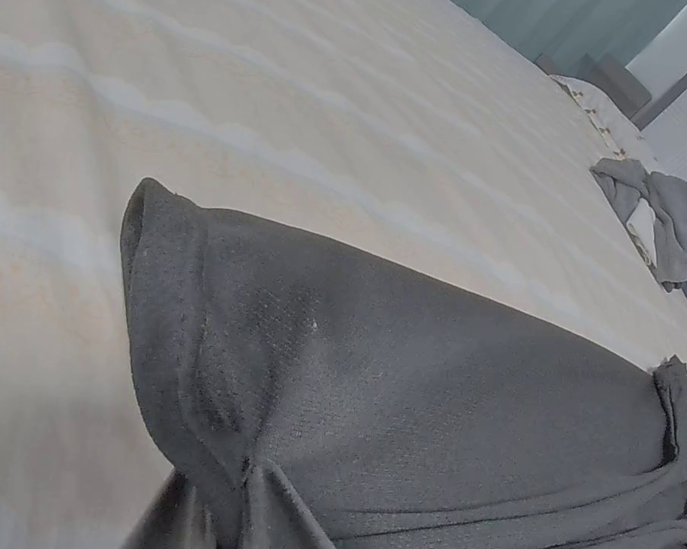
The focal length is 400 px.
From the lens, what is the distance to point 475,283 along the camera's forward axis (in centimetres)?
20.5

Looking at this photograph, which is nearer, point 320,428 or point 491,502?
point 320,428

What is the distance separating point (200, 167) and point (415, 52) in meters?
0.35

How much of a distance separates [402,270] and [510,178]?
0.22 m

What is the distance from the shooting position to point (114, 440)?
7.4 cm

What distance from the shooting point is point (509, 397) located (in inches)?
6.80

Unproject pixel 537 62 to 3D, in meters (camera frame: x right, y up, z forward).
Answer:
(0.897, 0.897, 1.605)

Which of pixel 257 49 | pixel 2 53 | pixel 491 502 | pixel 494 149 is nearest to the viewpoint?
pixel 2 53

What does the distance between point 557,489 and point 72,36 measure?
0.30m

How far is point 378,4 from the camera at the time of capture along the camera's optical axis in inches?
17.49

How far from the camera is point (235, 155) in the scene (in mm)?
146

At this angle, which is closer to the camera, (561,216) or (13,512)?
(13,512)

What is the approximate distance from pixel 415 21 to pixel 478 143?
0.30 meters

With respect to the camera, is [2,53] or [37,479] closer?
[37,479]

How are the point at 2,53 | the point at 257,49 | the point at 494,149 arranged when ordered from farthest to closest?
1. the point at 494,149
2. the point at 257,49
3. the point at 2,53

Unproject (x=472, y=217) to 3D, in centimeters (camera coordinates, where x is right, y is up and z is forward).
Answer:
(7.8, 3.3, 24.1)

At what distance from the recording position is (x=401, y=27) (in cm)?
42.7

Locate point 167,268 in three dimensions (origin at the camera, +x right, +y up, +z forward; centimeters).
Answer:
(-4.6, 0.1, 9.7)

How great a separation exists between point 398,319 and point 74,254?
0.11 meters

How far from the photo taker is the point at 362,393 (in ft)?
0.41

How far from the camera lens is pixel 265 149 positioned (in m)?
0.16

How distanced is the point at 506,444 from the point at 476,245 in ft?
0.35

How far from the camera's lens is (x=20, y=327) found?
0.07 m
